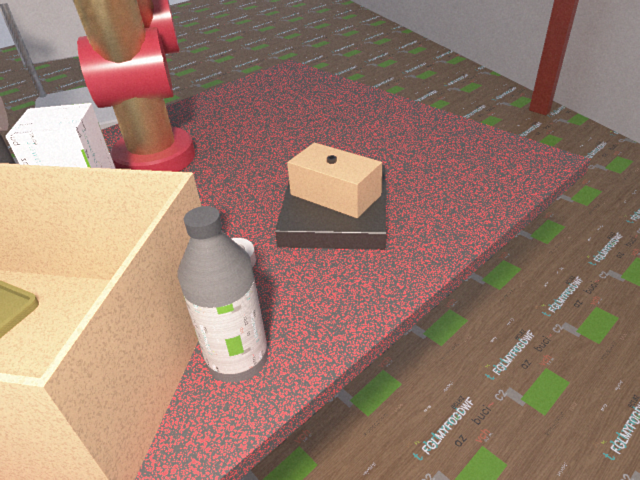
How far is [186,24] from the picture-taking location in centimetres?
441.5

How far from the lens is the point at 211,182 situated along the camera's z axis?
815 mm

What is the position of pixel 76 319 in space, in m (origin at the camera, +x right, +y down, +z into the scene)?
(-0.291, 0.095, 0.587)

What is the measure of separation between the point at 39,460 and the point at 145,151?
54.3 centimetres

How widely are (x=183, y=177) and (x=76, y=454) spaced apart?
10.59 inches

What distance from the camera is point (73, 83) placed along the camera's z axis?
11.244 feet

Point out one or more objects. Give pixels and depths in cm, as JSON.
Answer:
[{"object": "box", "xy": [335, 180], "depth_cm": 65.1}]

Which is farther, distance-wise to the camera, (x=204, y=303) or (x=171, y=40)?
(x=171, y=40)

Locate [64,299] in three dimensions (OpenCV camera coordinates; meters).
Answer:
(-0.320, 0.074, 0.614)

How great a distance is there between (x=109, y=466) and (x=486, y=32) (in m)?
3.380

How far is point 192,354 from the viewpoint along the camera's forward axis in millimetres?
541

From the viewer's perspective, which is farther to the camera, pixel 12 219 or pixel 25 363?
pixel 12 219

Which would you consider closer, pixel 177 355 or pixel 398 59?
pixel 177 355

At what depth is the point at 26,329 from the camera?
0.579 metres

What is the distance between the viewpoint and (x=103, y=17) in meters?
0.668

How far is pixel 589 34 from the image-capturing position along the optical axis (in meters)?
2.474

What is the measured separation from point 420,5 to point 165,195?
12.317ft

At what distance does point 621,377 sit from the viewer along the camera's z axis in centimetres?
139.8
